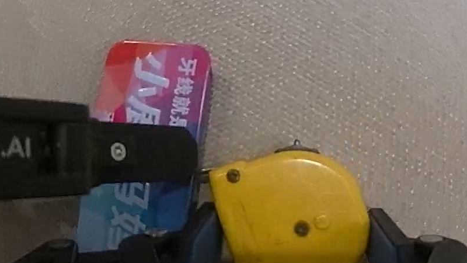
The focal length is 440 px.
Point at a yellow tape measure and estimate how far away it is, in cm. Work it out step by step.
Position in the image: (290, 222)
Edge pixels: (227, 244), (363, 201)
Size in the image = sqrt((363 - 227)**2 + (244 - 201)**2) = 143 px
True size ~ 4.1 cm
Distance = focal length * true size / size in the image = 440 * 4.1 / 143 = 12.6 cm
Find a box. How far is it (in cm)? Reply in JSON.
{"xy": [162, 88], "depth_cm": 14.5}
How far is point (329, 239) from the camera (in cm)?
11.9
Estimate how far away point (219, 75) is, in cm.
16.0
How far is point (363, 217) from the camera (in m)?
0.12
